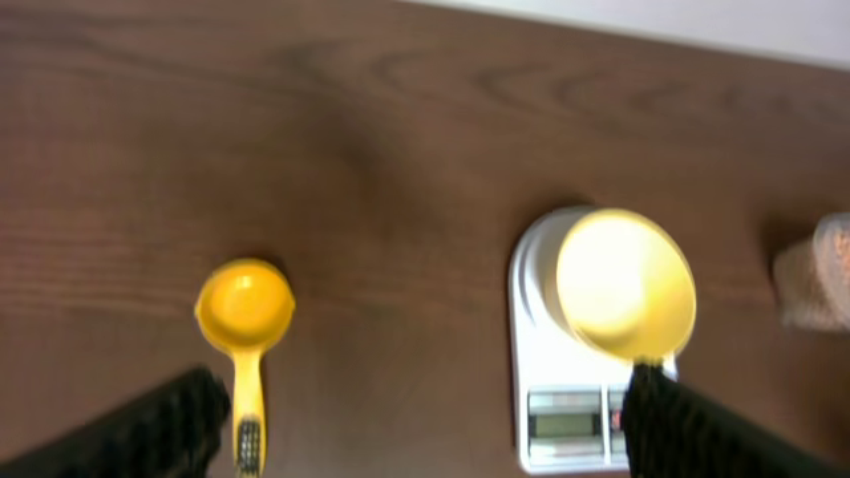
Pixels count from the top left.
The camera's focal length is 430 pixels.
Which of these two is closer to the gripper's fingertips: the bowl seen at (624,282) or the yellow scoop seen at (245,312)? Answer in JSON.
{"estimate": "yellow scoop"}

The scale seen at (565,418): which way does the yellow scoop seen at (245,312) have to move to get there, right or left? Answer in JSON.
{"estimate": "right"}

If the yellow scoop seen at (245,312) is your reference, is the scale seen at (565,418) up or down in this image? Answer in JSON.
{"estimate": "down"}

